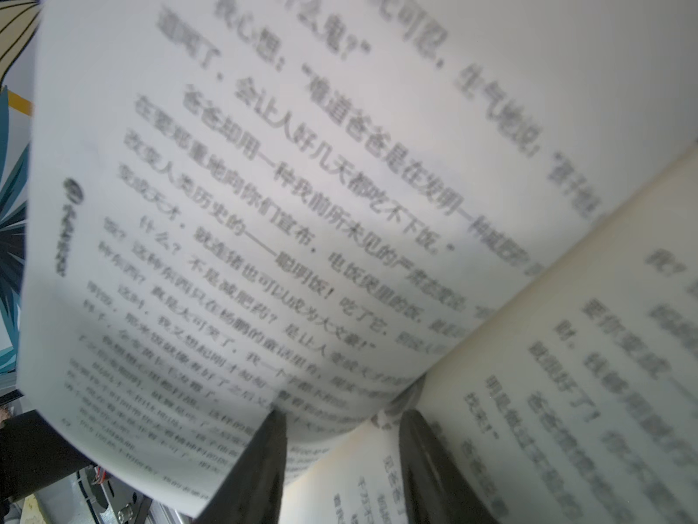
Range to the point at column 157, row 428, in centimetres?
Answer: 10.5cm or so.
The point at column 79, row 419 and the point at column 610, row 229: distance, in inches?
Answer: 7.0in
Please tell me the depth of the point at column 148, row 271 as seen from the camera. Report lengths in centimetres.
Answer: 7.3cm from the camera.
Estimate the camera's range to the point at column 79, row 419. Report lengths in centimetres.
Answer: That's 11.3cm.
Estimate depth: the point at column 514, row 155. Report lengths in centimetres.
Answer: Approximately 5.2cm.
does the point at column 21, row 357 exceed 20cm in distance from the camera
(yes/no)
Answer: no
